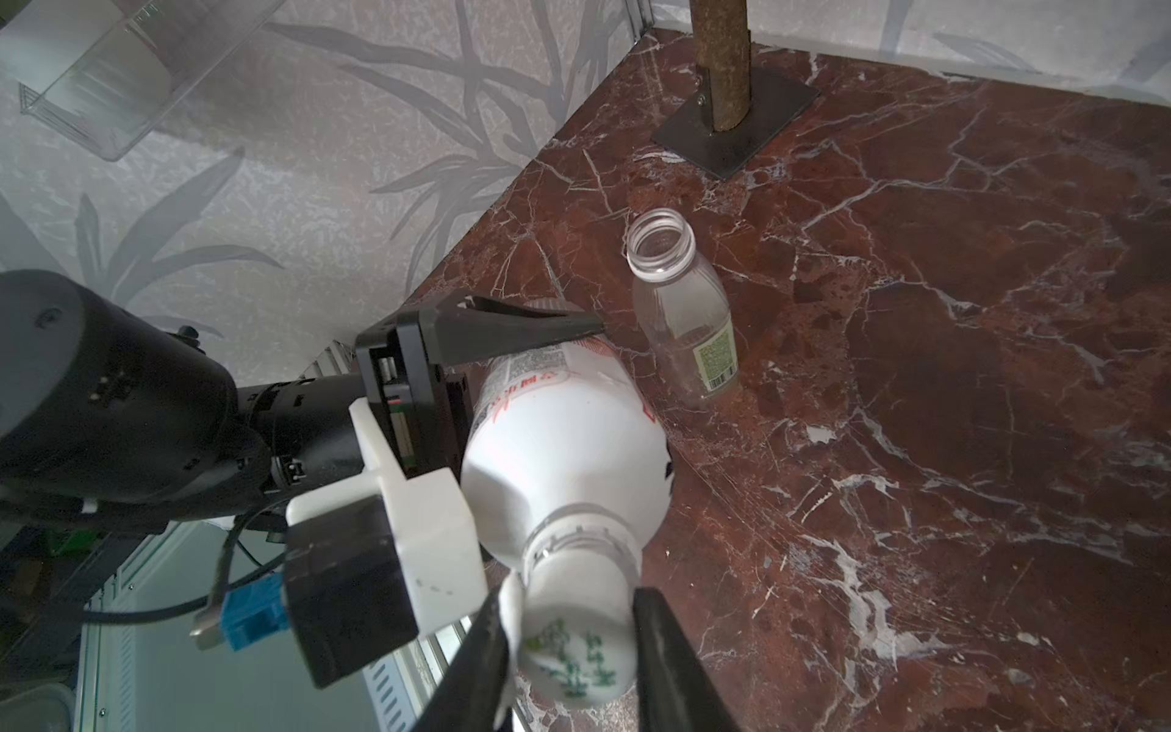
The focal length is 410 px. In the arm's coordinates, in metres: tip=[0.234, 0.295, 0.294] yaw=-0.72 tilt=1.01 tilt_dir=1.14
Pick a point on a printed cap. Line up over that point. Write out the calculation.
Printed cap: at (574, 653)
Spot straight below the gripper: (574, 603)
Offset right in the image: about 0.005 m
Offset up in the image: about -0.007 m
Image right, in the arm's axes = (cos(yaw), sin(yaw)) = (cos(-0.72), sin(-0.72)) = (0.752, -0.659)
Image up, in the arm's axes = (-sin(yaw), cos(yaw)) = (0.659, 0.752)
Move = offset right * image right + offset up * image up = 0.005 * (0.752, -0.659) + (-0.007) * (0.659, 0.752) = (-0.001, -0.009) m
New position = tip + move = (0.234, 0.295) + (-0.001, -0.009) = (0.233, 0.286) m
Distance to move = sqrt((-0.001)^2 + (-0.009)^2) = 0.009 m
Lined up before the move (within 0.02 m)? 0.009 < 0.02, so yes
